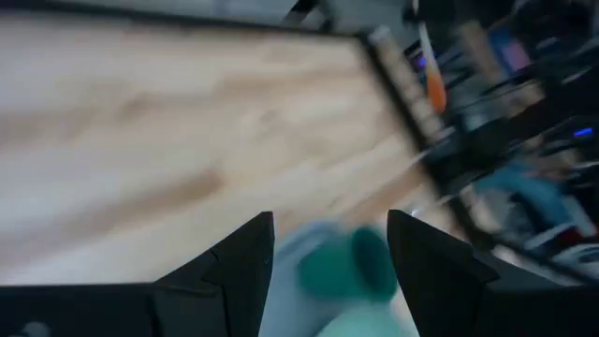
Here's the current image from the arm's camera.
From the viewpoint of this photo, the cup @ (346, 267) is 28.6 cm away.
The point at (93, 51) is at a depth of 32.2 cm.
Measured in 3D, the distance from the cup @ (346, 267) to the point at (474, 263) is 23.0 cm.
